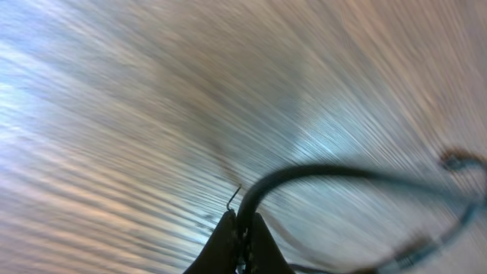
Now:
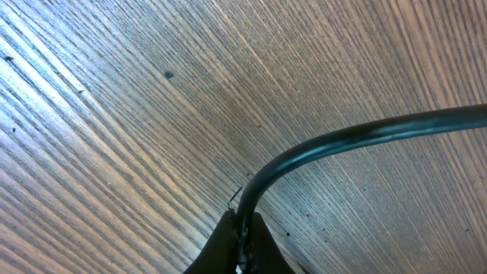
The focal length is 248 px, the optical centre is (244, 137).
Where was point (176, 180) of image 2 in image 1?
[64, 155]
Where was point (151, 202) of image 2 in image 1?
[46, 187]
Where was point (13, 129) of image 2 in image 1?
out of view
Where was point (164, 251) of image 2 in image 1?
[92, 233]
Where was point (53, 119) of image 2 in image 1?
out of view
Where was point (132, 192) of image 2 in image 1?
[17, 183]
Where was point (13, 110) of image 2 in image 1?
out of view
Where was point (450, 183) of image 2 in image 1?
[376, 81]
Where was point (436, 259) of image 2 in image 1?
[381, 163]
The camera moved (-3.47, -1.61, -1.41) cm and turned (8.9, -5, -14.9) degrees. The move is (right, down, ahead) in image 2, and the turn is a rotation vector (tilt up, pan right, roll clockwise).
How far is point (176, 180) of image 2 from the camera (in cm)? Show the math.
Match in image 1: (64, 155)
Lens distortion: small
With the camera's turn undone = (64, 155) rotated by (-8.9, 5, 14.9) degrees = (90, 149)
Disparity in x = 90 − 176 = -86 px
Pixels from centre = 90 − 244 = -154 px
Depth = (focal length × move right − pixels from centre × move ahead) ÷ disparity = (248 × (-3.47) − (-154) × (-1.41)) ÷ (-86) = (-860.56 − 217.14) ÷ (-86) = -1077.7 ÷ (-86) = 12.5 cm
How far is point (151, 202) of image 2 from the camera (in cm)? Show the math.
Match in image 1: (46, 187)
Lens distortion: small
With the camera's turn undone = (46, 187) rotated by (-8.9, 5, 14.9) degrees = (64, 175)
Disparity in x = 64 − 151 = -87 px
Pixels from centre = 64 − 244 = -180 px
Depth = (focal length × move right − pixels from centre × move ahead) ÷ disparity = (248 × (-3.47) − (-180) × (-1.41)) ÷ (-87) = (-860.56 − 253.8) ÷ (-87) = -1114.36 ÷ (-87) = 12.8 cm
